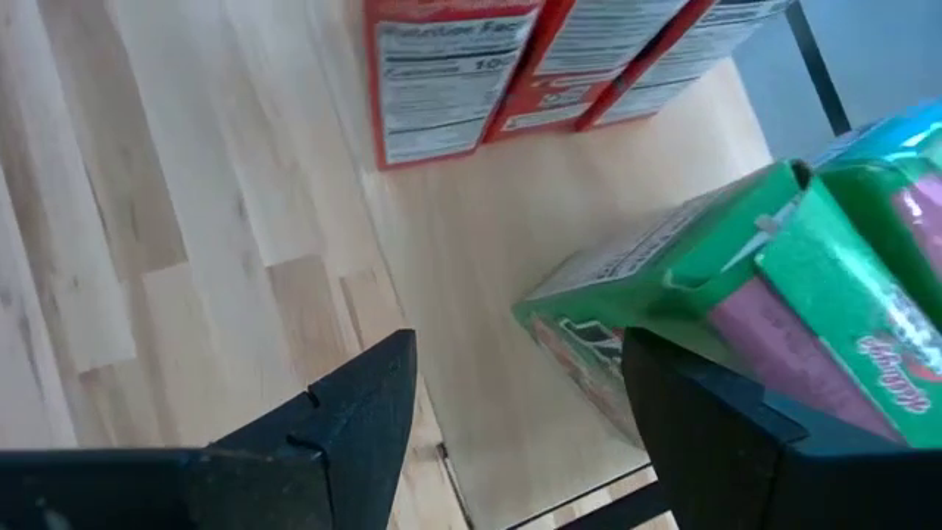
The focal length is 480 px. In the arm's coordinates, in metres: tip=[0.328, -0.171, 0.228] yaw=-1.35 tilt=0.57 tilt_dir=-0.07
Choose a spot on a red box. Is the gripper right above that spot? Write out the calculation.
Red box: at (446, 44)
Where the gripper would land: (467, 349)
Gap right in the picture ≈ -0.020 m
Gap up in the picture ≈ 0.070 m
Picture right, in the arm's axes = (cos(yaw), sin(yaw)) = (cos(-1.35), sin(-1.35)) = (0.219, -0.976)
Picture up, in the arm's axes = (-sin(yaw), cos(yaw)) = (0.976, 0.219)
Move = gap right × picture right + gap up × picture up = -0.020 × (0.219, -0.976) + 0.070 × (0.976, 0.219) = (0.064, 0.035) m
Goal = tip + move = (0.328, -0.171) + (0.064, 0.035) = (0.392, -0.136) m
Distance to move = √(0.064² + 0.035²) = 0.073 m
Lined up (within 0.02 m)? 0.073 ≥ 0.02, so no
